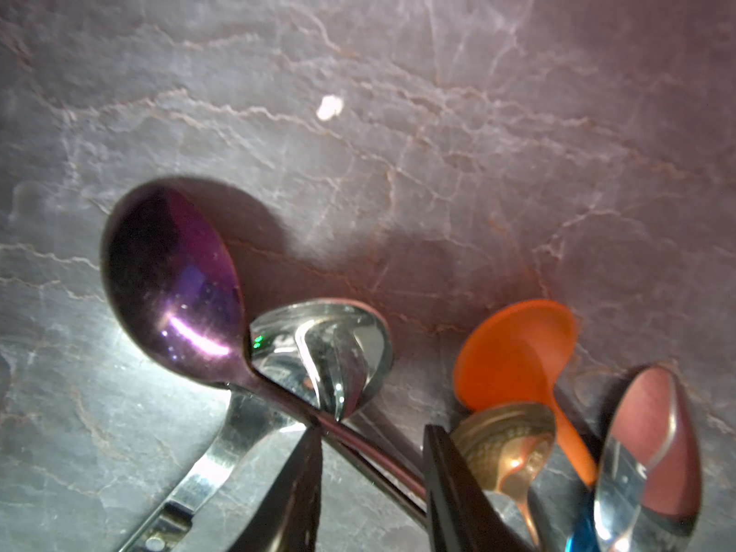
Q: Where in the image do you see the table, and how far from the camera (in metres)?
A: (461, 119), 0.089m
Q: Report the depth value at the spot at (194, 293). Use a full sentence.
A: The camera depth at the spot at (194, 293) is 0.086m.
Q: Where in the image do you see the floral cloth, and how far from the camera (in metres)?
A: I don't see a floral cloth.
Q: Find an orange spoon. Give the pixel, then the depth in metres.
A: (514, 348), 0.100m
Q: Give a pixel on a silver spoon, and its distance along the optical axis in metres.
A: (319, 348), 0.095m
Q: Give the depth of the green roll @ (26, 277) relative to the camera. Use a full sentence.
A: There isn't a green roll in this view.
Q: Find the depth of the purple ladle @ (170, 281). Use a full sentence.
A: The camera is separated from the purple ladle @ (170, 281) by 0.085m.
